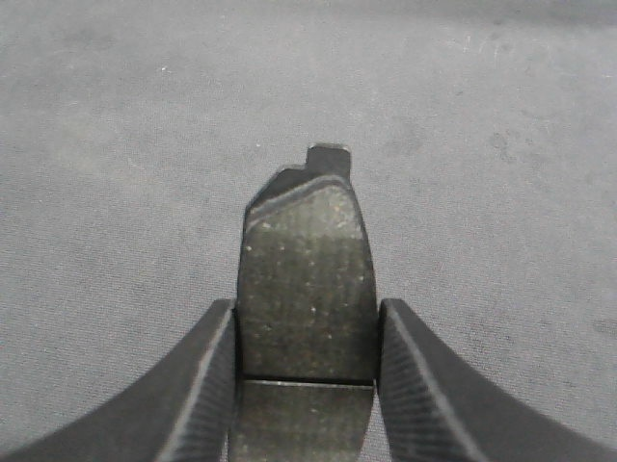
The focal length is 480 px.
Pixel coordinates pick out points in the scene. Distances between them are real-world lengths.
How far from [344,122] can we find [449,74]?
0.154 m

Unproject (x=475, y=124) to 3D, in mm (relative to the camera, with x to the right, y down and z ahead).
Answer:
(192, -104, 550)

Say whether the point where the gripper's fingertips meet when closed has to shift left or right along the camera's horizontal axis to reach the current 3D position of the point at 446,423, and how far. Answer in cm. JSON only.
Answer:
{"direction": "right", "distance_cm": 2.0}

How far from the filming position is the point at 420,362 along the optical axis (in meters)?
0.091

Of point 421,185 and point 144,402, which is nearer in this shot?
point 144,402

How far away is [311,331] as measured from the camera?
4.57 inches

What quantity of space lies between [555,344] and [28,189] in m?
0.540

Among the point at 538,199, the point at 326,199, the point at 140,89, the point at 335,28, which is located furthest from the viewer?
the point at 335,28

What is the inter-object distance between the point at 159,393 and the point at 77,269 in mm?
434

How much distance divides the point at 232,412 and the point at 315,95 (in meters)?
0.496

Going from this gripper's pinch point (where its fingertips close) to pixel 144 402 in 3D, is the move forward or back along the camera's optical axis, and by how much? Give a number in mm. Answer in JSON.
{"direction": "back", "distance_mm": 47}

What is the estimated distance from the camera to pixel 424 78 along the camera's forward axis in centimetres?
59.2

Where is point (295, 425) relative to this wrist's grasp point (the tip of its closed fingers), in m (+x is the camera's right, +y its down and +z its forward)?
(-0.003, 0.023, 0.000)

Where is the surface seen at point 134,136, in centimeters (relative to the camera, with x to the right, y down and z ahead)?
(-19.9, -9.1, 54.9)

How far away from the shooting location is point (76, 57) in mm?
621

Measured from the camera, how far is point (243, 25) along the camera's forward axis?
65.2 cm

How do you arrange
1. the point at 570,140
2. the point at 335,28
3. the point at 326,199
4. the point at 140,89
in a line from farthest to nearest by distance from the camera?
the point at 335,28
the point at 140,89
the point at 570,140
the point at 326,199

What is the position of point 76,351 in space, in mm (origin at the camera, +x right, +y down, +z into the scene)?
(-203, 120, 421)

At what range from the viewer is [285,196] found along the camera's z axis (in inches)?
4.67

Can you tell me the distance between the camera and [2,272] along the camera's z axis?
0.461 m

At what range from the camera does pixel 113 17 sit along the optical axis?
66.4 cm

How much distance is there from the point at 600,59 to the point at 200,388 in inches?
27.11

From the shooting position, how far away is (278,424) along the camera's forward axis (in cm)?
12.1

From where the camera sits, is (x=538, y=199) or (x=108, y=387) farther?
(x=538, y=199)

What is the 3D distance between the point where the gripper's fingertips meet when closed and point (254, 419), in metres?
0.025

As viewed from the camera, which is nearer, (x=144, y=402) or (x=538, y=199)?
(x=144, y=402)

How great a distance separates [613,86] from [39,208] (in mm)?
671
